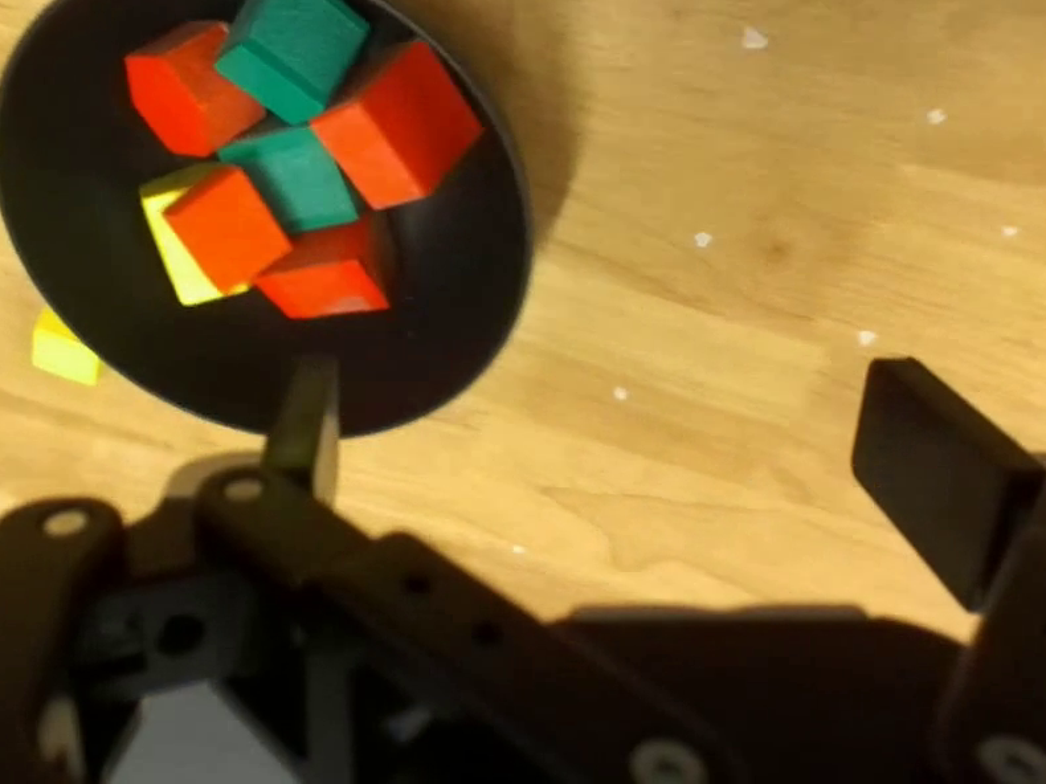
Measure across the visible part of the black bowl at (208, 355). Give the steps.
True span ≈ 16.7 cm
Edge pixels: (12, 55), (509, 331)
Span in pixels = √((509 - 12)² + (331 - 55)²) = 568 px
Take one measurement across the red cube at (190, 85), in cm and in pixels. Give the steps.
True span ≈ 3.7 cm
Edge pixels: (165, 37), (223, 145)
Span in pixels = √((223 - 165)² + (145 - 37)²) = 123 px
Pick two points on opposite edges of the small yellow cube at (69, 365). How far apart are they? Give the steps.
True span ≈ 3.2 cm
Edge pixels: (34, 330), (89, 385)
Span in pixels = √((89 - 34)² + (385 - 330)²) = 78 px
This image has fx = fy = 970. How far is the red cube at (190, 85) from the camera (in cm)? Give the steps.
Distance = focal length × true span / span in pixels = 970 × 3.7 / 123 = 29.2 cm
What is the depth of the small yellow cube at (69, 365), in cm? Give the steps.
Distance = focal length × true span / span in pixels = 970 × 3.2 / 78 = 39.8 cm
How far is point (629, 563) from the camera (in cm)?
44.3
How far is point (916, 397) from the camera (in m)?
0.144
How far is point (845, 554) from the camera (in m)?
0.415
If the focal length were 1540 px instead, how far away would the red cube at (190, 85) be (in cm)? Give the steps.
Distance = focal length × true span / span in pixels = 1540 × 3.7 / 123 = 46.3 cm
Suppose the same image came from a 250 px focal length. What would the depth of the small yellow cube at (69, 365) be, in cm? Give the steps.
Distance = focal length × true span / span in pixels = 250 × 3.2 / 78 = 10.3 cm
